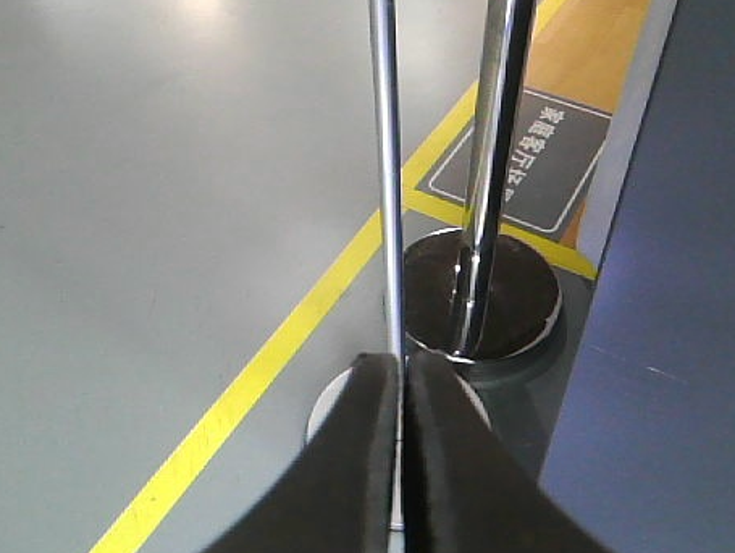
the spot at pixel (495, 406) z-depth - 4.1 ft
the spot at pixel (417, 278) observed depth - 4.5 ft
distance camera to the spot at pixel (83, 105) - 5.9 ft
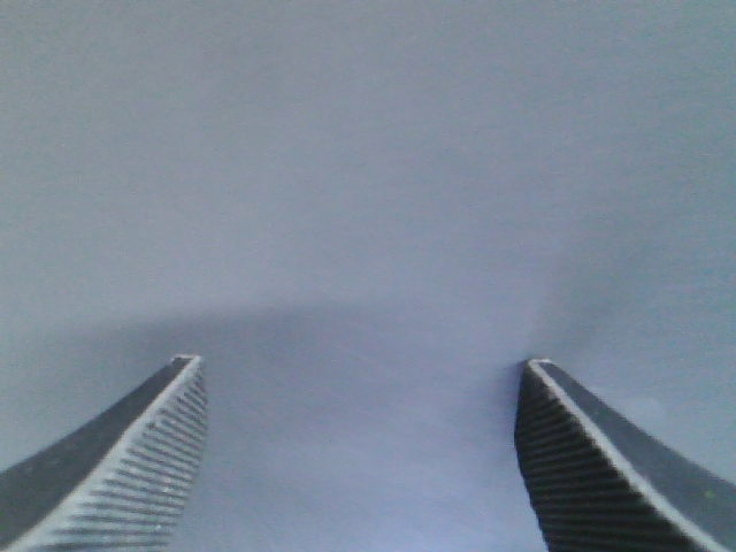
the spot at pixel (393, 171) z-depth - 0.4 ft
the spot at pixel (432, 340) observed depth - 0.4 ft
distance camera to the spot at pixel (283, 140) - 0.4 ft
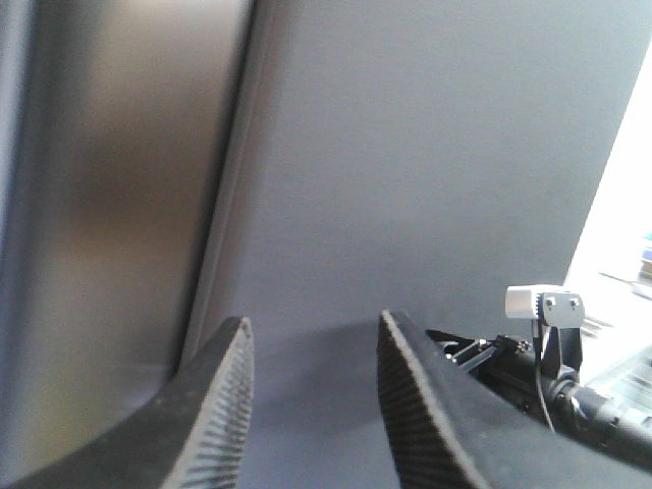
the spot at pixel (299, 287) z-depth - 1.2 ft
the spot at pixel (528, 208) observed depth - 1.8 ft
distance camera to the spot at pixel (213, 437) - 0.3 ft
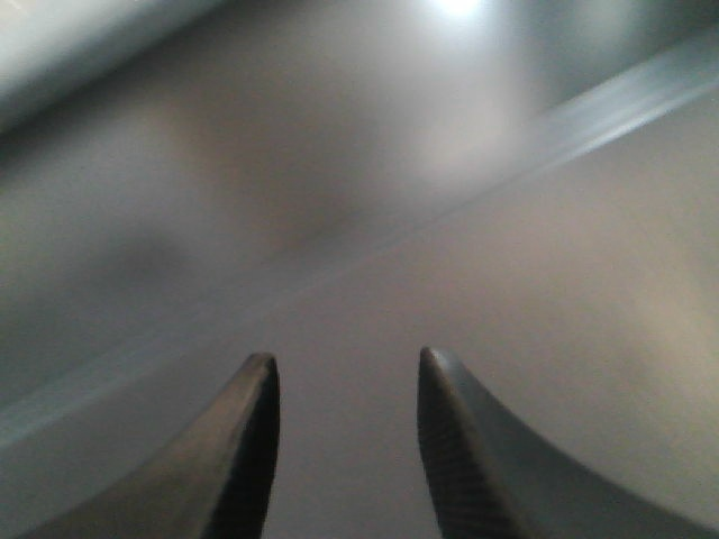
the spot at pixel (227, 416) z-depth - 0.3 ft
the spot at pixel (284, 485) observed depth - 1.3 ft
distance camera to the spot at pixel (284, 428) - 1.3 ft
